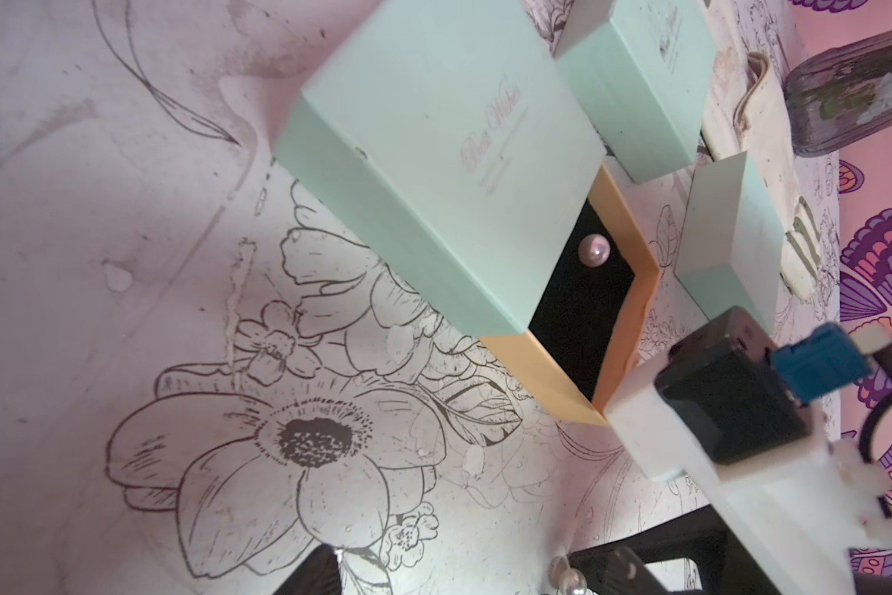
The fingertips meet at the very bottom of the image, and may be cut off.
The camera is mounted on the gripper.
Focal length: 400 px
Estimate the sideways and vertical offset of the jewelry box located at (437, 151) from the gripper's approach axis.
11 millimeters left / 83 millimeters up
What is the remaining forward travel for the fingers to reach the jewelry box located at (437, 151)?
68 millimeters
